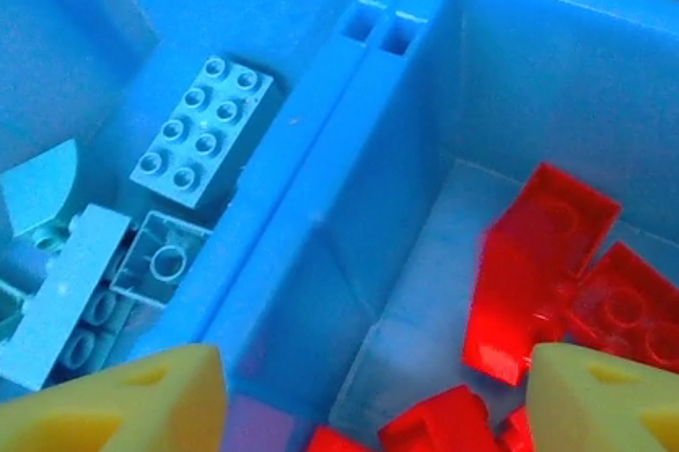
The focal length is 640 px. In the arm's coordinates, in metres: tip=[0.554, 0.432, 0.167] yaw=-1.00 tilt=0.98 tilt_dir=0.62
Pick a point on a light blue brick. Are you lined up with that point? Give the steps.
Light blue brick: at (197, 155)
Where the gripper would land if it went straight down: (406, 440)
Error right in the image ≈ -0.079 m
Error up in the image ≈ 0.104 m
Image right, in the arm's axes = (cos(yaw), sin(yaw)) = (cos(-1.00), sin(-1.00)) = (0.540, -0.841)
Image up, in the arm's axes = (-sin(yaw), cos(yaw)) = (0.841, 0.540)
Move = error right × image right + error up × image up = -0.079 × (0.540, -0.841) + 0.104 × (0.841, 0.540) = (0.045, 0.123) m
Target = tip + move = (0.554, 0.432) + (0.045, 0.123) = (0.599, 0.555) m
Length of the move = √(0.045² + 0.123²) = 0.131 m
Lined up (within 0.02 m)? 0.131 ≥ 0.02, so no
